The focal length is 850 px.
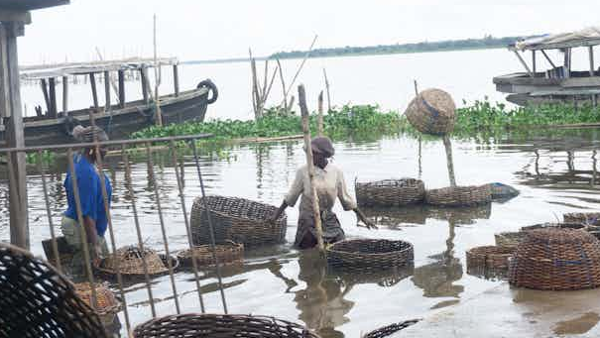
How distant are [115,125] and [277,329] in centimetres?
1928

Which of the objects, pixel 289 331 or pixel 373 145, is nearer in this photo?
pixel 289 331

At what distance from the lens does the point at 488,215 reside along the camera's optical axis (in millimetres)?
10725

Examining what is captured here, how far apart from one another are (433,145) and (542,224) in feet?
36.3

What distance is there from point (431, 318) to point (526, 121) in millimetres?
16934

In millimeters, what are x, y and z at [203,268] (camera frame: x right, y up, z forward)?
(-949, -979, 8395)

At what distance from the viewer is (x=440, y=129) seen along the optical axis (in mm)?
11720

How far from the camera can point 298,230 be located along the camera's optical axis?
8.95m

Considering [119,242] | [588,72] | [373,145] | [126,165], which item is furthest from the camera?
[588,72]

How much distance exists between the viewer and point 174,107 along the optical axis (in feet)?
83.4

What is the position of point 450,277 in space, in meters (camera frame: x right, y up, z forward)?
(1.37, -0.98, 7.76)

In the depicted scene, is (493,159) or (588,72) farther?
(588,72)

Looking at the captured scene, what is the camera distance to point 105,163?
18.1 metres

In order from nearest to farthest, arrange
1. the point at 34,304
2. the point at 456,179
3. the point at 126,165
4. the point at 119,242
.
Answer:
1. the point at 34,304
2. the point at 126,165
3. the point at 119,242
4. the point at 456,179

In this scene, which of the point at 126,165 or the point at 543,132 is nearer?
the point at 126,165

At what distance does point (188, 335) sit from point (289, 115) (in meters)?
20.2

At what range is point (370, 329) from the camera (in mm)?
6255

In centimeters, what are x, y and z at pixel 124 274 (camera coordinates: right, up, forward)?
(-161, -96, 778)

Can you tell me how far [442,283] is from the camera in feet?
24.7

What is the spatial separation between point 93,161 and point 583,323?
4.44 meters

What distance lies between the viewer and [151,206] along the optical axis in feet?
40.5

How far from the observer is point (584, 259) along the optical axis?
6016mm

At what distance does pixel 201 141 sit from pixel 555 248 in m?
15.8
